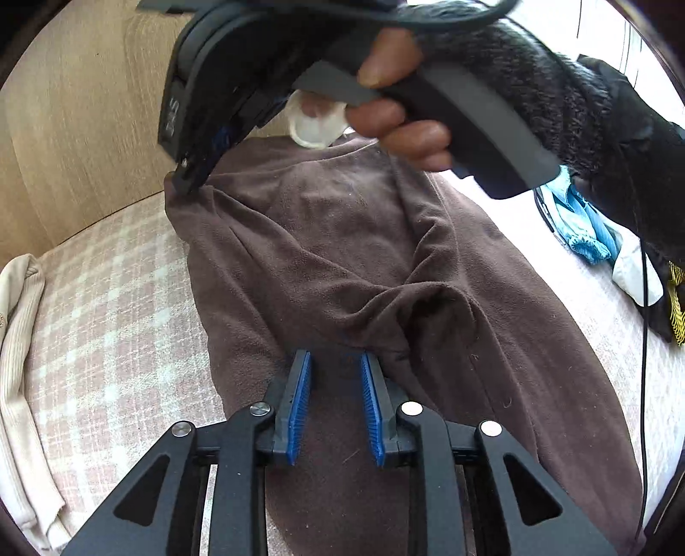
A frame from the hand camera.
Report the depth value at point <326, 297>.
~12.6 cm
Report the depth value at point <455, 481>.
~4.7 cm
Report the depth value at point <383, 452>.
~6.4 cm
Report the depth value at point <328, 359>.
~11.8 cm
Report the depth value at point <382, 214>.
~17.5 cm
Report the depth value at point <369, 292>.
~12.5 cm
